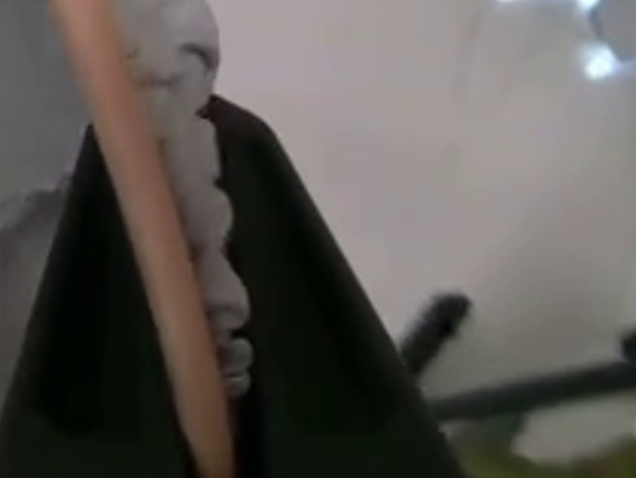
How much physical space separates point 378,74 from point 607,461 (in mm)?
665

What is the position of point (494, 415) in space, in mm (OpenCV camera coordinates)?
(142, 147, 901)

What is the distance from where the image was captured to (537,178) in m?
1.340

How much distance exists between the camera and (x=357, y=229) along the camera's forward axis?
1.213m

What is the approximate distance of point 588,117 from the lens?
1396mm

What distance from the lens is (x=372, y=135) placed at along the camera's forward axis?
4.123ft

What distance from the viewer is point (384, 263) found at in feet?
3.998

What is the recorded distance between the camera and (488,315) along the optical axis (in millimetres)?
1262

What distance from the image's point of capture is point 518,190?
52.18 inches

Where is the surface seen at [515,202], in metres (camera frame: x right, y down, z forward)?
(0.238, -0.049, 1.318)

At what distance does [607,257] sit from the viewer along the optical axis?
135.6 centimetres

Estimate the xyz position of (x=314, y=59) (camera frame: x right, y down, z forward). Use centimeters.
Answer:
(-0.6, -22.5, 125.0)

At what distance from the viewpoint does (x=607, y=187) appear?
1381mm
